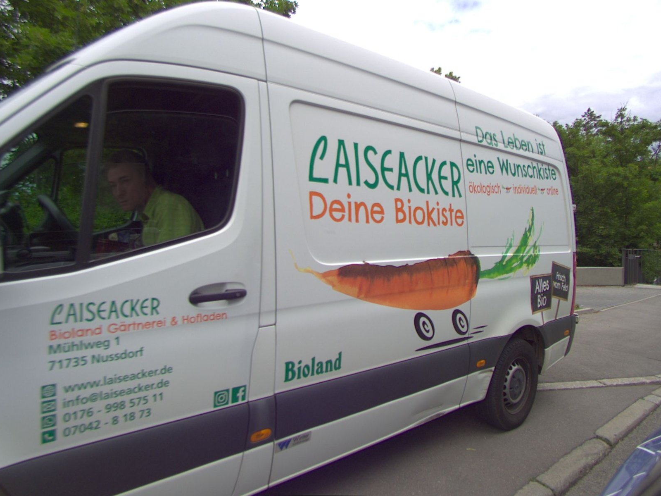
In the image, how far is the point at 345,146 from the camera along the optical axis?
2214 mm

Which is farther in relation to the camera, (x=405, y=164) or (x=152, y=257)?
(x=405, y=164)

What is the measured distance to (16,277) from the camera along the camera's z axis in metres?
1.26

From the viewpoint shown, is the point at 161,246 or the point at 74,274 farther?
the point at 161,246

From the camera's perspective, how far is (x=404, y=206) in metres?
2.39

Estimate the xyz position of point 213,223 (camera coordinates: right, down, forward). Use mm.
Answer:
(-465, -94, 1617)

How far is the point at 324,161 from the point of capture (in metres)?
1.94

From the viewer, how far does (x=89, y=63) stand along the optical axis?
4.70ft

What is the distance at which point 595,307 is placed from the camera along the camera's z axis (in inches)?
389

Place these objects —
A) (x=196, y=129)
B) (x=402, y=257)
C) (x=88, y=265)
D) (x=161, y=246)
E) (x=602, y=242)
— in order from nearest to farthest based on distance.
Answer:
(x=88, y=265), (x=161, y=246), (x=196, y=129), (x=402, y=257), (x=602, y=242)

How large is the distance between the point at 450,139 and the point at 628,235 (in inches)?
945

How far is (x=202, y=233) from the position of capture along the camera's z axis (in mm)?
1627

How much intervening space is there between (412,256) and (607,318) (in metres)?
7.71

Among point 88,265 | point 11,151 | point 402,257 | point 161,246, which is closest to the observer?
point 11,151

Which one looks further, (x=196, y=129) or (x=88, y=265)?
(x=196, y=129)

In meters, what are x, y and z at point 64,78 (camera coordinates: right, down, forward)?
(-0.92, -0.57, 1.40)

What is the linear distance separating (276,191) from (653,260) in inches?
1174

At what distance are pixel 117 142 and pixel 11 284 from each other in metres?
0.58

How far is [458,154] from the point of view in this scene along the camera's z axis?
9.22 feet

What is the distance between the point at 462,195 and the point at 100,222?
2.22 meters

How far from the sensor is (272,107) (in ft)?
5.67

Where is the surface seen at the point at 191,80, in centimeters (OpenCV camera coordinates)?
(-55, -63, 160)

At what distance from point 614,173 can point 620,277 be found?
318 inches
